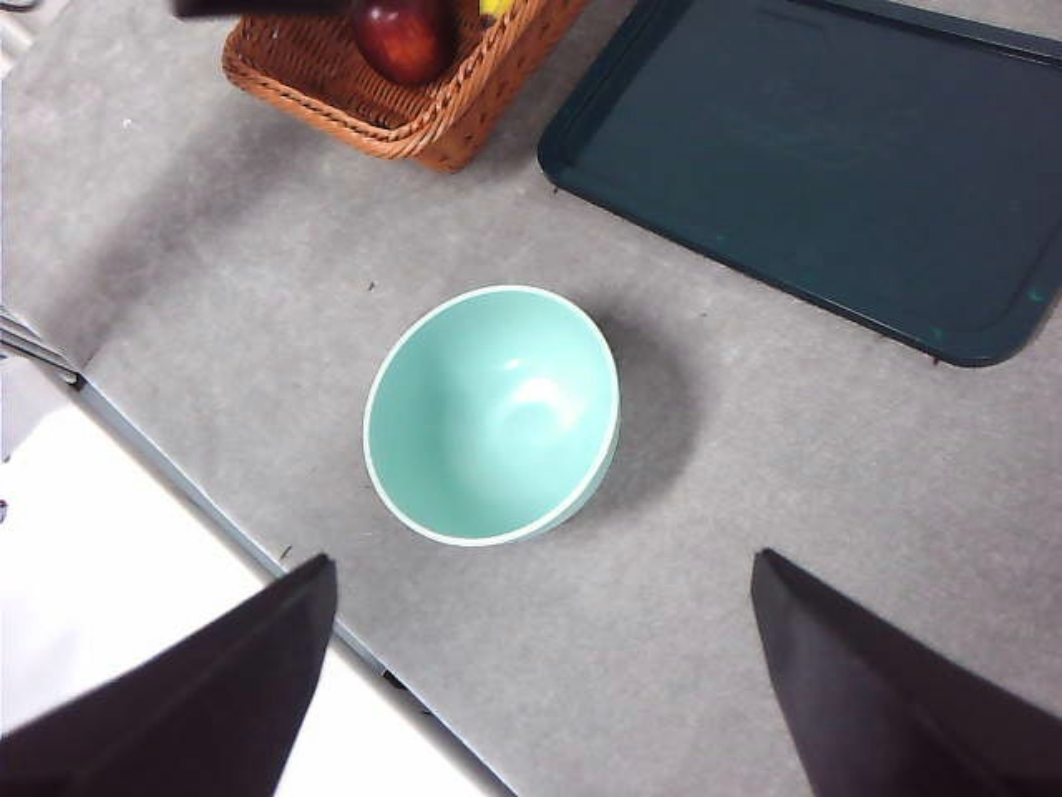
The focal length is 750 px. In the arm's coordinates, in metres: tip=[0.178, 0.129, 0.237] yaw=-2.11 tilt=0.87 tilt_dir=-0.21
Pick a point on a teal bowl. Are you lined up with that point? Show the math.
Teal bowl: pixel (492, 432)
Going straight down, the gripper lands at: (732, 682)
Gap right in the image ~ -0.104 m
Gap up in the image ~ 0.118 m
Image right, in the arm's axes = (cos(yaw), sin(yaw)) = (cos(-2.11), sin(-2.11)) = (-0.513, -0.858)
Image up, in the arm's axes = (-sin(yaw), cos(yaw)) = (0.858, -0.513)
Move = gap right * image right + gap up * image up = -0.104 * (-0.513, -0.858) + 0.118 * (0.858, -0.513) = (0.155, 0.029) m
Target = tip + move = (0.178, 0.129) + (0.155, 0.029) = (0.333, 0.158) m
Length of the move = sqrt(0.155**2 + 0.029**2) = 0.158 m
Lined up (within 0.02 m)? 0.158 >= 0.02, so no
